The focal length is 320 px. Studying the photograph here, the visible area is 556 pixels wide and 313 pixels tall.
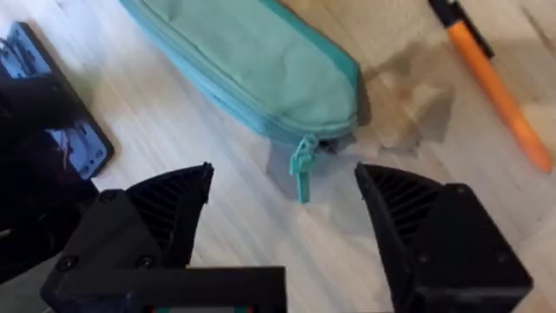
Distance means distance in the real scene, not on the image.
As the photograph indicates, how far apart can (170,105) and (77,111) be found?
136 mm

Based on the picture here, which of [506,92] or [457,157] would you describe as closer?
[506,92]

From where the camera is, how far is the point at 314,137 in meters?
0.191

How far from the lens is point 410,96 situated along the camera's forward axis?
9.29 inches

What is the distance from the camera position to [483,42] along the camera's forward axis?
207 mm

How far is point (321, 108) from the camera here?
0.654 feet

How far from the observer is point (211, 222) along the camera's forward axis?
34.8 centimetres

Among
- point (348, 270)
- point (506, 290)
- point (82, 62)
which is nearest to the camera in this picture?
point (506, 290)

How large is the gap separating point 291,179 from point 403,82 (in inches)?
4.99

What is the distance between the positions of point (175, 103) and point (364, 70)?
193 mm

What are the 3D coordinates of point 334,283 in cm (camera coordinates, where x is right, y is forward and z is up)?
(5.0, 30.2, -12.6)

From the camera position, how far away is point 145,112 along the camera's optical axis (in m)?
0.350

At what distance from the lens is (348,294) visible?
0.298 m

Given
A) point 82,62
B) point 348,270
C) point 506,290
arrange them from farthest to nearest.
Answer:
1. point 82,62
2. point 348,270
3. point 506,290

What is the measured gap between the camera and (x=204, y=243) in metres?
0.360

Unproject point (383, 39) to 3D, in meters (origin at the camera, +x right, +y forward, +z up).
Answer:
(0.075, 0.234, 0.083)

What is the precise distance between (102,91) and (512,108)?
0.397 meters

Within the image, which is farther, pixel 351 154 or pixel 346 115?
pixel 351 154

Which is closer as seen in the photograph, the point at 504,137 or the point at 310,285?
the point at 504,137

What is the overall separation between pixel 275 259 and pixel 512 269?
247mm

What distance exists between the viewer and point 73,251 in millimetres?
115

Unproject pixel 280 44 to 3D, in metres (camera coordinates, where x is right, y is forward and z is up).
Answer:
(-0.001, 0.212, 0.071)
